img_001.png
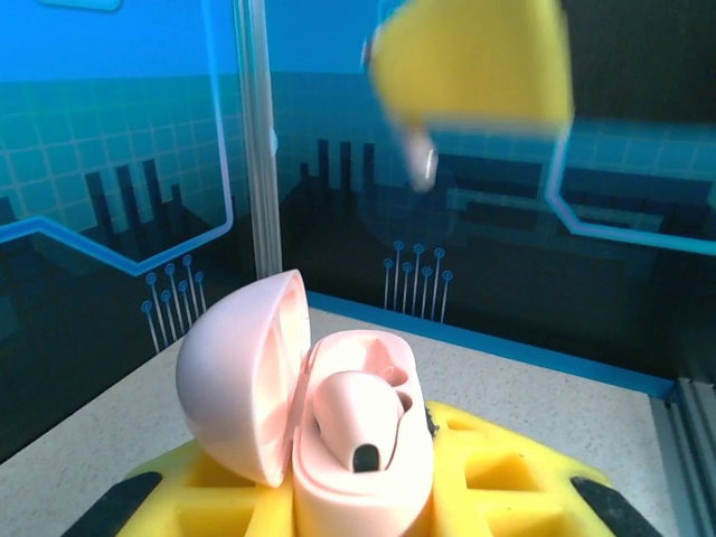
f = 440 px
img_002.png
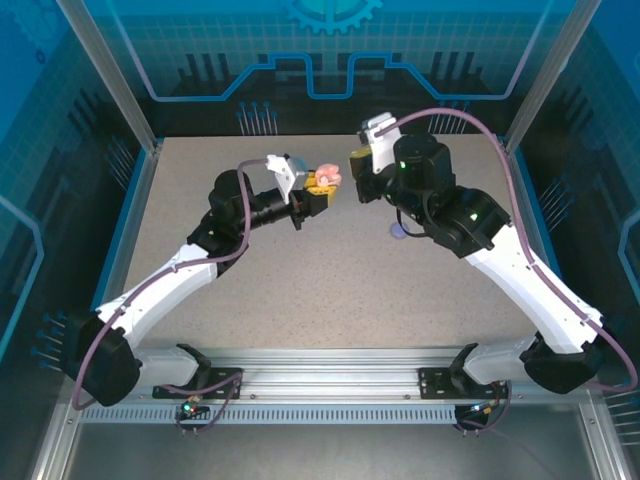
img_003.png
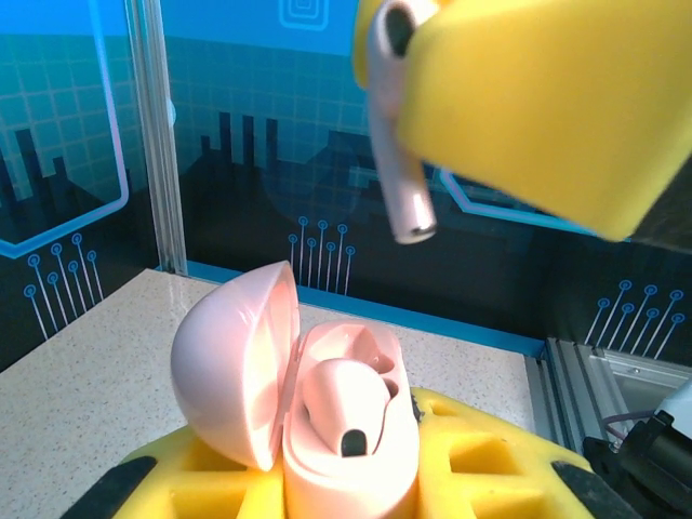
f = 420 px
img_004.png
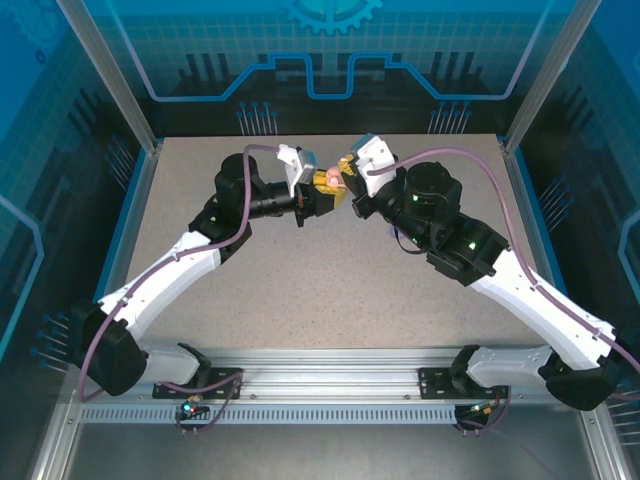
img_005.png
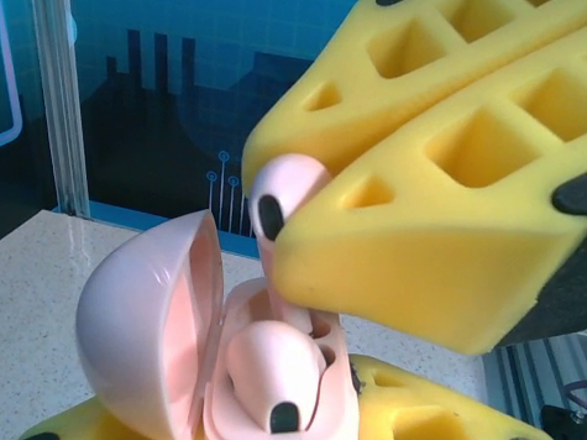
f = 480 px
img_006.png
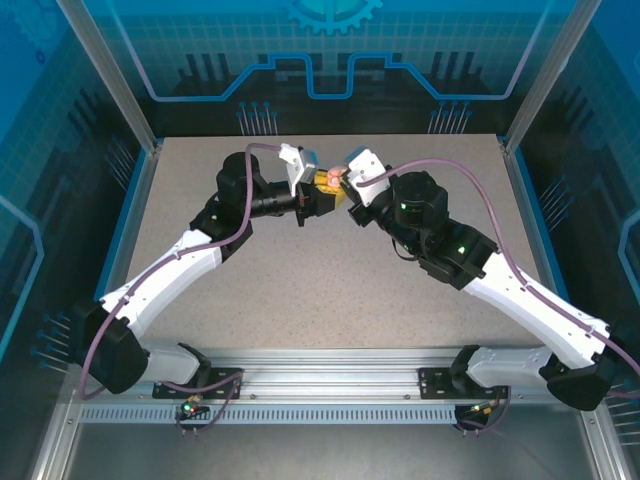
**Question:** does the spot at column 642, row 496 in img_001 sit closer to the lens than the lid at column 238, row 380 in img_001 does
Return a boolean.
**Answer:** false

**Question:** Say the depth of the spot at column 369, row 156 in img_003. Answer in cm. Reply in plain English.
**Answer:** Looking through the camera, the spot at column 369, row 156 in img_003 is about 67.0 centimeters away.

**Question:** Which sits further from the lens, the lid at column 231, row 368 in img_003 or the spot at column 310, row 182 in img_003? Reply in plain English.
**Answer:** As for the spot at column 310, row 182 in img_003 and the lid at column 231, row 368 in img_003, the farther away is the spot at column 310, row 182 in img_003.

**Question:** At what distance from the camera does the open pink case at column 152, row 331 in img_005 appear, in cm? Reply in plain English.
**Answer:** In camera coordinates, the open pink case at column 152, row 331 in img_005 has a depth of 5.5 centimeters.

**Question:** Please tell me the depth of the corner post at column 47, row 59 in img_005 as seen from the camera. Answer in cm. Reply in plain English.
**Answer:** The z-distance from the camera to the corner post at column 47, row 59 in img_005 is 69.7 centimeters.

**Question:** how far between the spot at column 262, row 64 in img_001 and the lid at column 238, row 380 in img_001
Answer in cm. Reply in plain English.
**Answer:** In the real scene, the spot at column 262, row 64 in img_001 and the lid at column 238, row 380 in img_001 are separated by 77.4 centimeters, point to point.

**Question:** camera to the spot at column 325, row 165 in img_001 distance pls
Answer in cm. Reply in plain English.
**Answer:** Seen from the camera, the spot at column 325, row 165 in img_001 lies at a depth of 76.6 centimeters.

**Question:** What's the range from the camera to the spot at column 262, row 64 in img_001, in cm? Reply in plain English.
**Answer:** The spot at column 262, row 64 in img_001 has a depth from the camera of 72.7 centimeters.

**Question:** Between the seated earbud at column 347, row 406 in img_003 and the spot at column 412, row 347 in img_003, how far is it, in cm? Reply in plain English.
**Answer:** The segment joining the spot at column 412, row 347 in img_003 and the seated earbud at column 347, row 406 in img_003 has a length of 63.5 centimeters.

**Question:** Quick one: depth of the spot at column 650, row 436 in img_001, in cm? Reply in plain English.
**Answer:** The z-distance from the camera to the spot at column 650, row 436 in img_001 is 54.4 centimeters.

